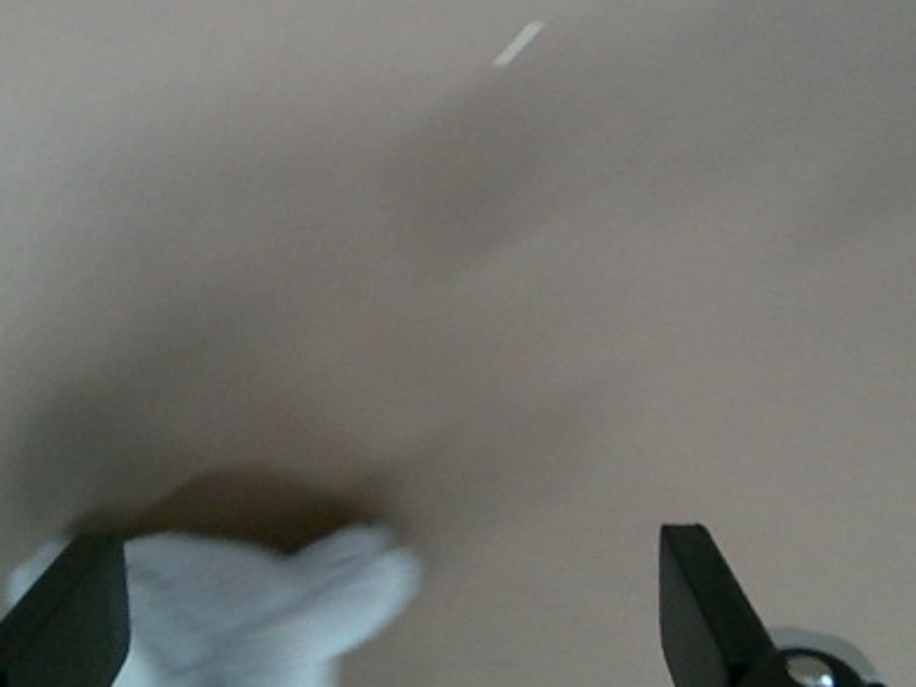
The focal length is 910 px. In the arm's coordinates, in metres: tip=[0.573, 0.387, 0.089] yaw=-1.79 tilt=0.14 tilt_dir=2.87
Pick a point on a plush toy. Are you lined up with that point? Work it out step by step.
Plush toy: at (244, 629)
Where the gripper would land: (414, 346)
Gap right in the image ~ -0.049 m
Gap up in the image ~ -0.079 m
Image right, in the arm's axes = (cos(yaw), sin(yaw)) = (cos(-1.79), sin(-1.79)) = (-0.217, -0.976)
Image up, in the arm's axes = (-sin(yaw), cos(yaw)) = (0.976, -0.217)
Move = gap right * image right + gap up * image up = -0.049 * (-0.217, -0.976) + (-0.079) * (0.976, -0.217) = (-0.066, 0.065) m
Goal = tip + move = (0.573, 0.387) + (-0.066, 0.065) = (0.507, 0.452) m
Distance to move = sqrt((-0.066)**2 + 0.065**2) = 0.093 m
Lined up (within 0.02 m)? 0.093 >= 0.02, so no
